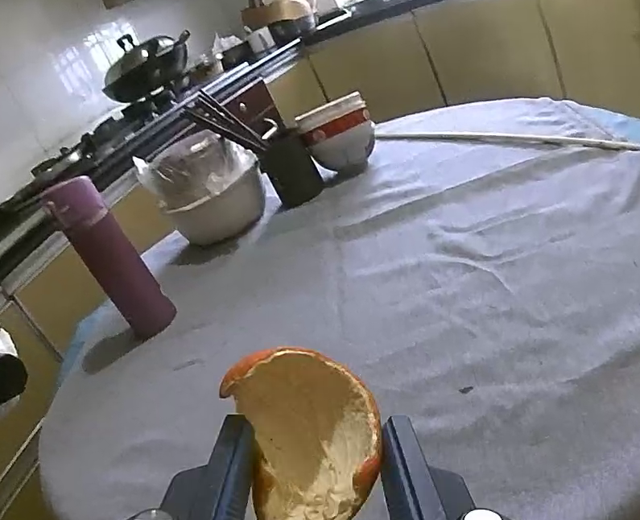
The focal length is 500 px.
Q1. Figure out whether the orange peel located at (315,456) or the spot at pixel (625,497) is nearer the camera.
[a] the orange peel located at (315,456)
[b] the spot at pixel (625,497)
A1. [a] the orange peel located at (315,456)

Q2. Kindly provide the distance between the orange peel located at (315,456) and the spot at pixel (217,268).
[a] 59.0 cm
[b] 93.0 cm
A2. [a] 59.0 cm

Q3. Distance of the spot at pixel (369,446) from the lens?
[a] 5.0 cm
[b] 3.3 cm
[c] 11.4 cm
[d] 7.6 cm
A3. [c] 11.4 cm

